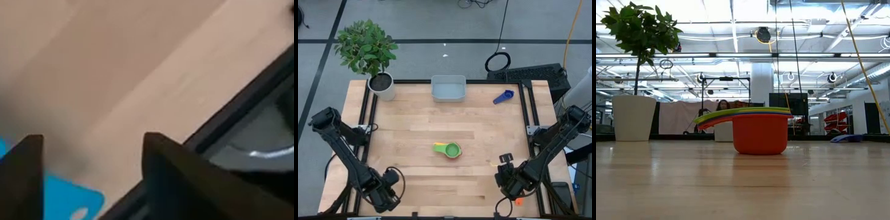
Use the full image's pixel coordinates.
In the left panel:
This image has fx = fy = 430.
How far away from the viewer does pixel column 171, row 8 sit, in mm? 203 millimeters.
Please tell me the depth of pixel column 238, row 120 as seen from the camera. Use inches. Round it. 9 inches.
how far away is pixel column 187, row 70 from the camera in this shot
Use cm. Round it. 22 centimeters.
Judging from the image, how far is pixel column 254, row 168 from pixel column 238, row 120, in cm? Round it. 3 centimeters.
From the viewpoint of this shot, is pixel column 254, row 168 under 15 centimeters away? Nope.
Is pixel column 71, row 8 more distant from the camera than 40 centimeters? Nope.
